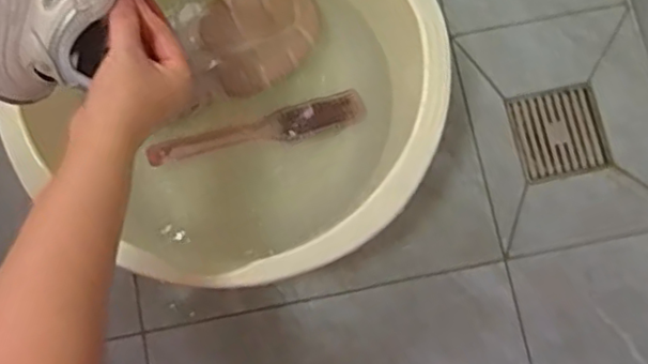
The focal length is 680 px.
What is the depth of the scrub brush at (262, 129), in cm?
70.5
